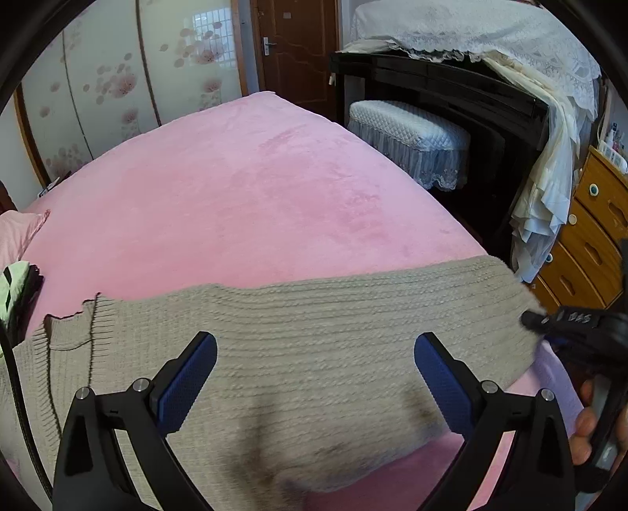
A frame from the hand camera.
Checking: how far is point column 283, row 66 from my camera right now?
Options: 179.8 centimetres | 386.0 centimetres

179.8 centimetres

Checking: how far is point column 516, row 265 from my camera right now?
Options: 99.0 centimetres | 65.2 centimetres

65.2 centimetres

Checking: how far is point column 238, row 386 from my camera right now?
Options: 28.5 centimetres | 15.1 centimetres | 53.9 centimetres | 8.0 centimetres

15.1 centimetres

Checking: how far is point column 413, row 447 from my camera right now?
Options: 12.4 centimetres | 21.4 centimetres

12.4 centimetres

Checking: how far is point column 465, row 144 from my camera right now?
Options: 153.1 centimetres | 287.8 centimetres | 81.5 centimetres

81.5 centimetres

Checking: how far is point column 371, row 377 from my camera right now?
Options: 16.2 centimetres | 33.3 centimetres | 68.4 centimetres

16.2 centimetres

